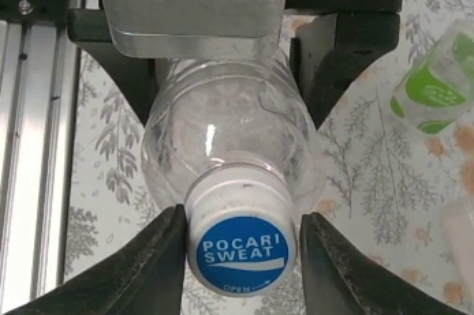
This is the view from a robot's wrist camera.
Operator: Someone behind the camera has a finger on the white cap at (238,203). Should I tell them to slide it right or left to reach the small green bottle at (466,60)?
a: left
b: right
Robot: b: right
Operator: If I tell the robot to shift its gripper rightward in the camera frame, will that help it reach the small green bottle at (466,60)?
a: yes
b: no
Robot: a: yes
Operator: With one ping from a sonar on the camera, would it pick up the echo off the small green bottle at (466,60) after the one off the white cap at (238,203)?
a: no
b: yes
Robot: b: yes
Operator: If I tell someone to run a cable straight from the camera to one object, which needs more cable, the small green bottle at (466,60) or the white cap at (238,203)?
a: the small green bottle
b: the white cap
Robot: a: the small green bottle
